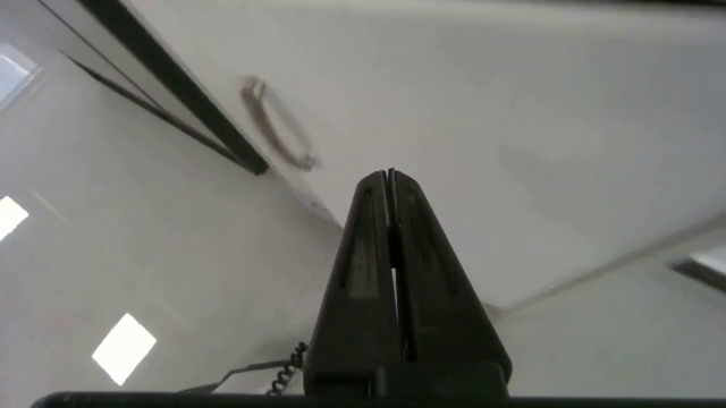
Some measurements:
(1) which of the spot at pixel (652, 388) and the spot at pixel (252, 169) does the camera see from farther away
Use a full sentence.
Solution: Between the spot at pixel (652, 388) and the spot at pixel (252, 169), the object deeper in the scene is the spot at pixel (252, 169).
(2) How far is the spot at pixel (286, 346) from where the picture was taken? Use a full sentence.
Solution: The camera's distance to the spot at pixel (286, 346) comes out to 0.909 meters.
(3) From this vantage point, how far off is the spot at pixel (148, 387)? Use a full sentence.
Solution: The distance from the camera to the spot at pixel (148, 387) is 0.960 meters.
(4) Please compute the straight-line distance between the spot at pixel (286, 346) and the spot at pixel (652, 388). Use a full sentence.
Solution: As the crow flies, the spot at pixel (286, 346) to the spot at pixel (652, 388) is 0.766 meters.
